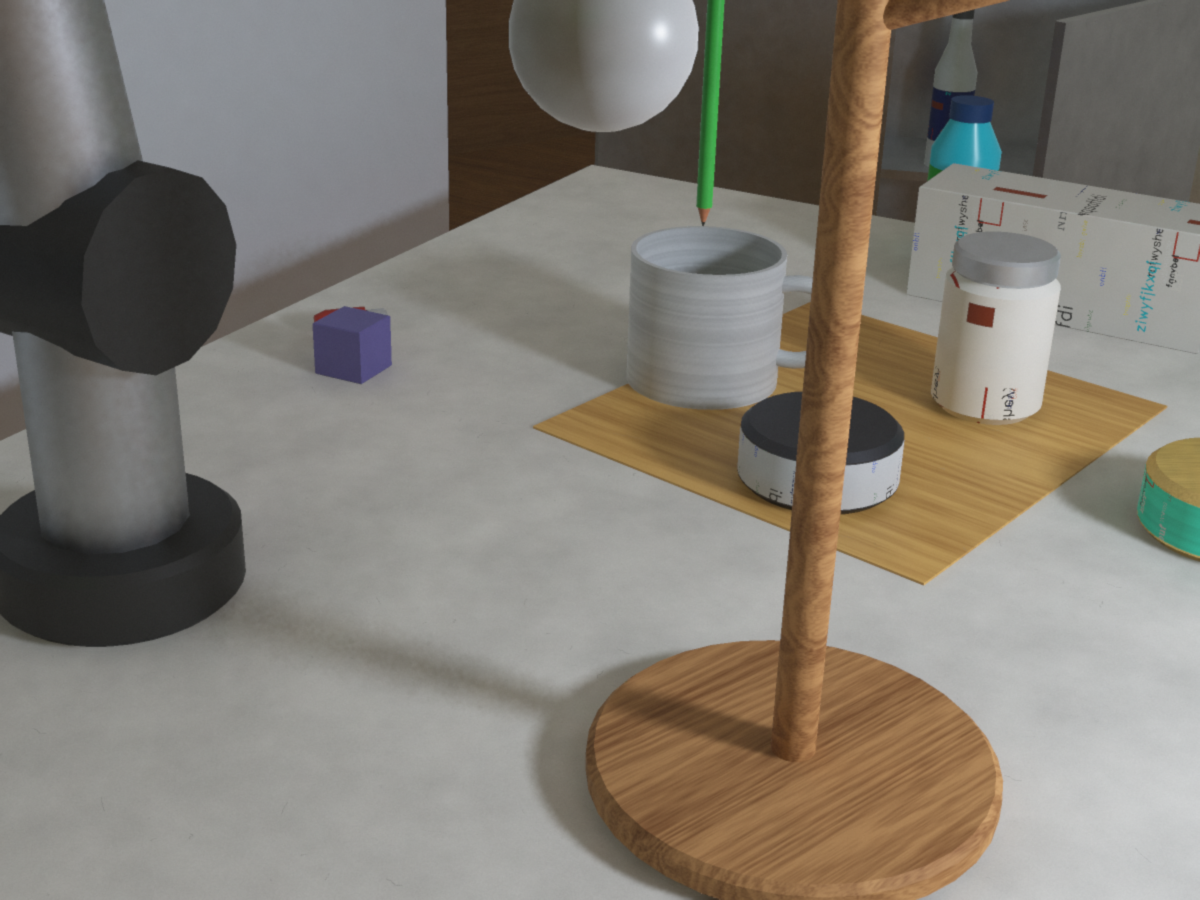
Depth-wise, which is further back, the block at 352,344 or the can at 779,445?
A) the block B) the can
=> A)
Quick check: how far is the jar at 996,327 from the spot at 711,827?
A) 41.6cm B) 27.9cm C) 18.7cm
=> A)
Depth reading at the jar at 996,327?
A) 40.6cm B) 88.4cm C) 18.7cm D) 192.3cm
=> B)
If I'm looking through this camera, how far away is the mug at 708,316?
A) 163.6cm B) 89.8cm
=> B)
Please identify which of the spot at 711,827 and the spot at 515,89 is nearest the camera.
A) the spot at 515,89 B) the spot at 711,827
=> B)
From the mug at 708,316, how far is the block at 352,344?
A) 4.9cm B) 21.1cm C) 10.2cm
=> B)
Report the depth value at the spot at 144,629.
A) 40.5cm B) 68.4cm
=> B)
Let me know the depth of the spot at 899,606.
A) 37.5cm B) 73.5cm
=> B)
